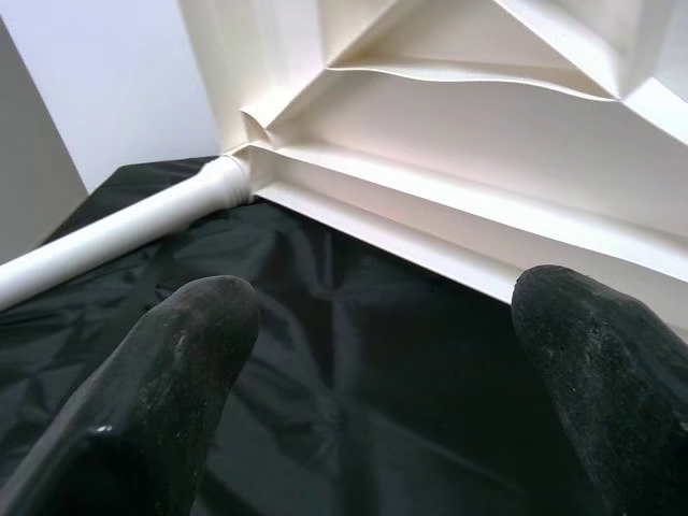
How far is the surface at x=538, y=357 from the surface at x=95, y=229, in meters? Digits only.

0.39

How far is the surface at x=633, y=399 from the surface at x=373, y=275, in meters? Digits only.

0.24

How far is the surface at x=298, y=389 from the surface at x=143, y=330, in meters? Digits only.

0.17

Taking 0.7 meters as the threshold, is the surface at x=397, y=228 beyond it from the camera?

Nope.

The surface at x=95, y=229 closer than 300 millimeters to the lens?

Nope.

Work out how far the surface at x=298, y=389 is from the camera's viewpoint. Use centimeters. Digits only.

23

